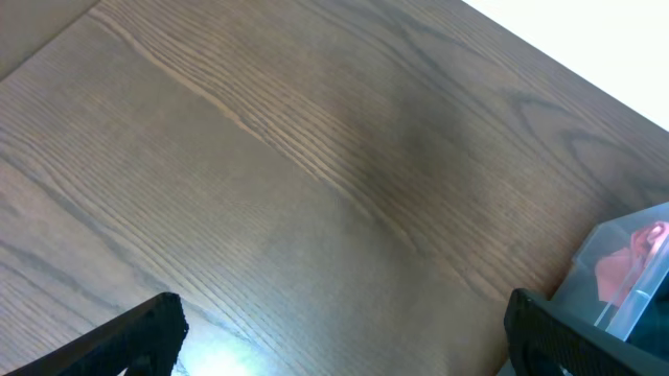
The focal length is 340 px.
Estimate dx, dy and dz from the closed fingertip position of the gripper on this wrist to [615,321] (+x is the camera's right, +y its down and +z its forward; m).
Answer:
(0.216, 0.069, 0.165)

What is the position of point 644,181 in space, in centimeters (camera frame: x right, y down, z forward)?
(41.1, -1.0, 44.8)

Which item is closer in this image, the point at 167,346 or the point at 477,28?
the point at 167,346

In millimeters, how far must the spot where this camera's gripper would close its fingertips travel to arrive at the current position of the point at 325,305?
290

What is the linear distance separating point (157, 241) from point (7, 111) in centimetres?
24.1

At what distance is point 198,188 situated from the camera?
39.1 cm

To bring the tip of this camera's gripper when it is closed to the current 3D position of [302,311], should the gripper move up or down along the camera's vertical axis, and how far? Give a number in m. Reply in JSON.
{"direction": "down", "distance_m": 0.099}

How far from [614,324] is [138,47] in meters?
0.57

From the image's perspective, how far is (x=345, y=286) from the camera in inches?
14.84

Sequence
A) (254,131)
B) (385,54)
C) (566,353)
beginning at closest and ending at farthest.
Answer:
(566,353) → (254,131) → (385,54)

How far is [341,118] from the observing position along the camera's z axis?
0.43 metres

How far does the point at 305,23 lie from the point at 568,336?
1.573 feet

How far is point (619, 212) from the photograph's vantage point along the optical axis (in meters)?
0.43

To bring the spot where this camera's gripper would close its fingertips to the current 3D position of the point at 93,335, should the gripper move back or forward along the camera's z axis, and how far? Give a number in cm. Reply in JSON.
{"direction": "back", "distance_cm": 2.7}

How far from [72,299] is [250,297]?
18.2cm

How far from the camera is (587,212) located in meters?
0.43

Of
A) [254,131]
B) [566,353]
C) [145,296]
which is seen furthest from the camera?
[254,131]

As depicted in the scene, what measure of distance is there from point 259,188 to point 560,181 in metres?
0.38

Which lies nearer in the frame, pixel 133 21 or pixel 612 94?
pixel 133 21

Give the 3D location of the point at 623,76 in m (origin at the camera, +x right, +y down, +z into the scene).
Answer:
(0.387, -0.151, 0.453)

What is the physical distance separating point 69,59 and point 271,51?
0.25 metres

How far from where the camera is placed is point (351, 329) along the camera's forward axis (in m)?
0.37

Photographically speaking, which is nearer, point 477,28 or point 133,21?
point 133,21

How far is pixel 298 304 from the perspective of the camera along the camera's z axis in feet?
1.21

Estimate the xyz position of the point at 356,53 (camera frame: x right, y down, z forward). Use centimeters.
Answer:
(2.7, -18.3, 45.8)

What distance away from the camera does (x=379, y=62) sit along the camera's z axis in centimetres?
45.8

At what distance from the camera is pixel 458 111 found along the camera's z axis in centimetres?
45.0
